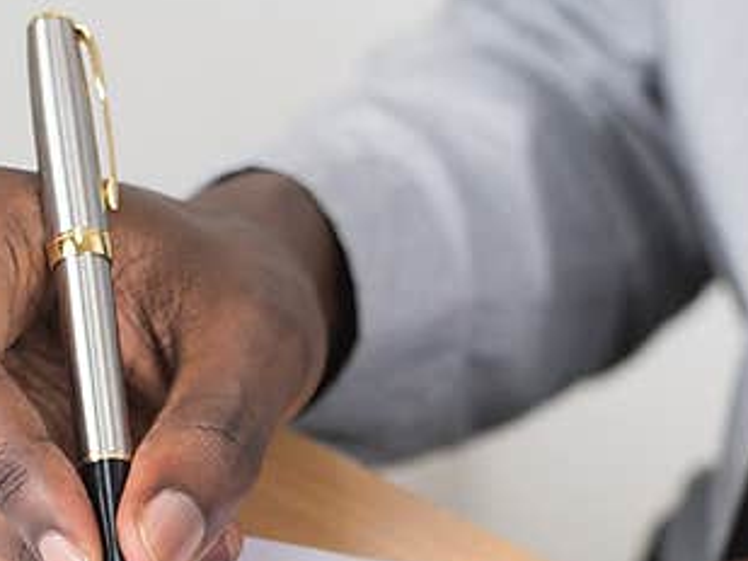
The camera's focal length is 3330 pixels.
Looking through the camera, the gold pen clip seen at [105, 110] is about 0.676m away.
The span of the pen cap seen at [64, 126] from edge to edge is 0.013m.
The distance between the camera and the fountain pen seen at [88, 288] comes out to 0.638m.
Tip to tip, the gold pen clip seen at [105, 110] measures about 0.039m.
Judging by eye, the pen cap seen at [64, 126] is 0.655m from the camera.
